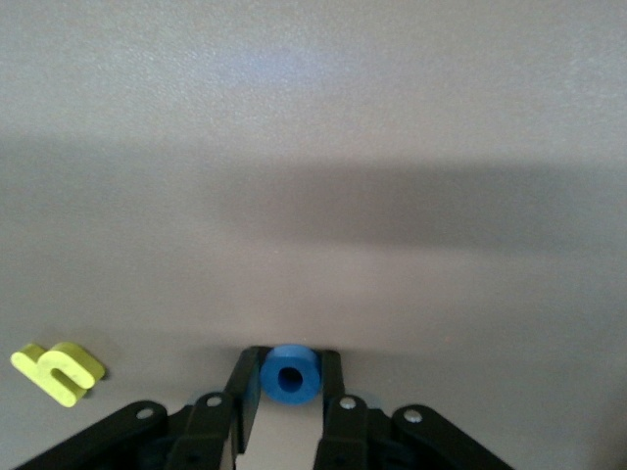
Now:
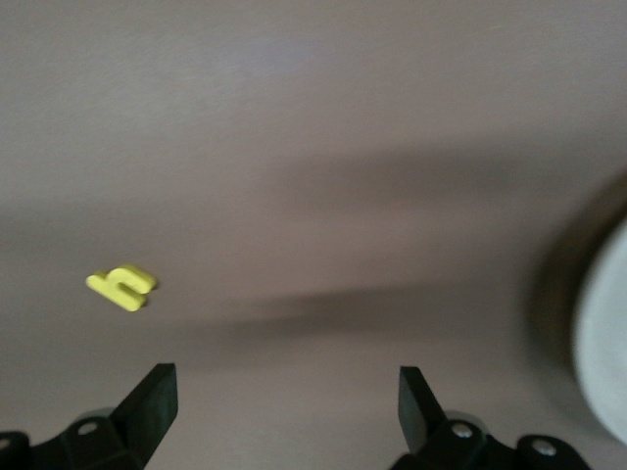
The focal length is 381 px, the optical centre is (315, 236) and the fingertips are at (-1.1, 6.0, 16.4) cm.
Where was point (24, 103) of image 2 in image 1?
out of view
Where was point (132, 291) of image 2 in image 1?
[71, 381]
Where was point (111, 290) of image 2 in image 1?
[42, 375]
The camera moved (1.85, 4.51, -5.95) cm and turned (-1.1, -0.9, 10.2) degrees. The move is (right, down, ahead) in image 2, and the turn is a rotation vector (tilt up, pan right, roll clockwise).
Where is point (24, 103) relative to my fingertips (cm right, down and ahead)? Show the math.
Same point in image 1: out of view, so can't triangulate
Depth by eye: about 20.2 cm
Right of the camera: about -15.7 cm
Down from the camera: about -7.2 cm
From the fingertips = (right, down, depth) - fingertips = (-15.7, -7.2, 20.2) - (-1.1, 6.0, 16.4) = (-14.6, -13.2, 3.8) cm
If I closed now, would that point be between the fingertips? no
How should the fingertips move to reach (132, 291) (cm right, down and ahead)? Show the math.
Same point in image 1: (71, 381)
Lens distortion: small
With the camera's turn undone = (71, 381) rotated by (1.1, 0.9, -10.2) degrees = (109, 411)
Parallax in y = 411 - 291 = 120 px
Pixels from centre = 411 - 236 = 175 px
Depth = (focal length * move down - pixels from centre * move ahead) / parallax = (381 * 4.51 - 175 * (-5.95)) / 120 = (1718.31 - (-1041.25)) / 120 = 2759.56 / 120 = 23.0 cm
Right of the camera: about -11.2 cm
Down from the camera: about 3.3 cm
From the fingertips = (right, down, depth) - fingertips = (-11.2, 3.3, 23.0) - (-1.1, 6.0, 16.4) = (-10.1, -2.7, 6.6) cm
If I closed now, would that point be between the fingertips? no
